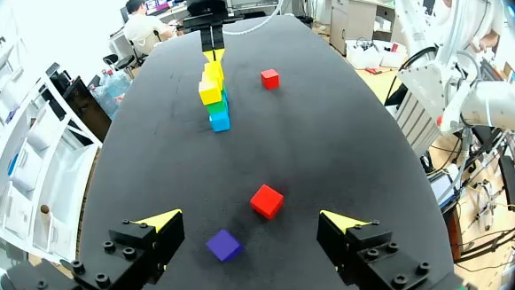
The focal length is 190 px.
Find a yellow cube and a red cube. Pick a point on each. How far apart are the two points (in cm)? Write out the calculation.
Yellow cube: pixel (208, 90), depth ≈ 28.1 cm
Red cube: pixel (268, 200), depth ≈ 22.5 cm
Gap in the image plane ≈ 17.9 cm
Depth gap = 28.1 - 22.5 = 5.6 cm
Total distance = sqrt(gap in the image plane^2 + depth gap^2) = sqrt(17.9^2 + 5.6^2) = 18.8 cm
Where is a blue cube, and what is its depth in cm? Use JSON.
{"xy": [218, 119], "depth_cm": 31.9}
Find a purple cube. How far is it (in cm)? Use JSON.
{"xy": [224, 246], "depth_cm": 19.5}
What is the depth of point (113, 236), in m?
0.060
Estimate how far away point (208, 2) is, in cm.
24.2
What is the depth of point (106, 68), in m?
1.613
